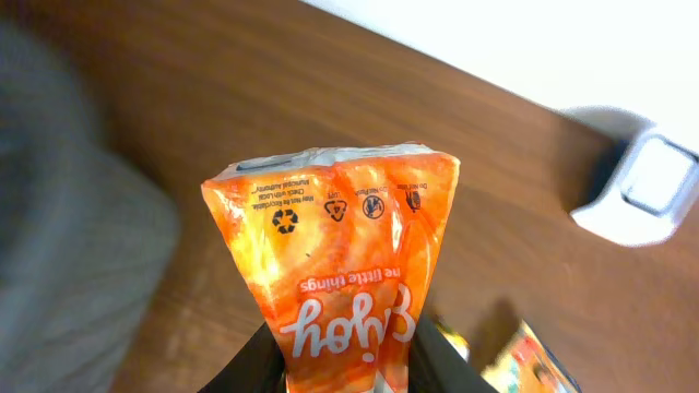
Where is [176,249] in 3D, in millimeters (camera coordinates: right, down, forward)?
(-205, 61, 414)

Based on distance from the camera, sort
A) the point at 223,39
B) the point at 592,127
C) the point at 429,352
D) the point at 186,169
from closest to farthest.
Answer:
the point at 429,352, the point at 186,169, the point at 223,39, the point at 592,127

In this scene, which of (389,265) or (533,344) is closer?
(389,265)

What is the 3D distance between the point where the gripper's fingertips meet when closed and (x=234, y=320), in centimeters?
36.0

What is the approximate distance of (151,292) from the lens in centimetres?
39.6

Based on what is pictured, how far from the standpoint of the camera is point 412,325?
0.074 m

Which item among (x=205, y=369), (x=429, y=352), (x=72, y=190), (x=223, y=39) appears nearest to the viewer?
(x=429, y=352)

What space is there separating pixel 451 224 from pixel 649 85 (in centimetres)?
27.6

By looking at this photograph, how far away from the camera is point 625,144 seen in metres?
0.517

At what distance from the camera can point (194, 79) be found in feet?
1.468

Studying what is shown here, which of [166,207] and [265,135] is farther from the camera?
[265,135]

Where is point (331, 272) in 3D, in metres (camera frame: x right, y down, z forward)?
(-0.004, 0.015, 0.070)

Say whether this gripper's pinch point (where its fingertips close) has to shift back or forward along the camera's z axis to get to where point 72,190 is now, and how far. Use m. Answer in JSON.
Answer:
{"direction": "forward", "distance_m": 0.238}

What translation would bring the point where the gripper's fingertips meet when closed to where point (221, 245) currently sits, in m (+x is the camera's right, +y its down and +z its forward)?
(-0.154, 0.023, 0.326)

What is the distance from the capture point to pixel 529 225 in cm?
47.7

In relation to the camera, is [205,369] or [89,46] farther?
[89,46]

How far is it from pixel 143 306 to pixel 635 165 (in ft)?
1.955

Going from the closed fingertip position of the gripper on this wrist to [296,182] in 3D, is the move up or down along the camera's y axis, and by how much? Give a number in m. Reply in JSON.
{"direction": "up", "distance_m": 0.037}

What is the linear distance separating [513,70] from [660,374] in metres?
0.450

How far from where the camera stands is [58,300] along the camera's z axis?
13.23 inches

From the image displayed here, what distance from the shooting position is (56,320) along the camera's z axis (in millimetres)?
345

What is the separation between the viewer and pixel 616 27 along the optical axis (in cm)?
35.4

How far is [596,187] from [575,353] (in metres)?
0.229

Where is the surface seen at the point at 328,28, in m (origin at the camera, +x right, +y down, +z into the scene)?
(-0.032, -0.230, 0.482)

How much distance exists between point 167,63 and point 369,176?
1.554 ft

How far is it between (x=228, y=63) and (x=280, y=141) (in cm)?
12.3

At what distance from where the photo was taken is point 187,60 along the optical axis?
45.0cm
